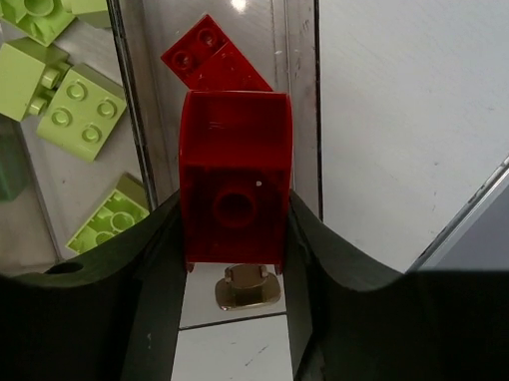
Distance from the claw tips to the red studded plastic brick at column 237, row 144 is estimated at 27 millimetres.
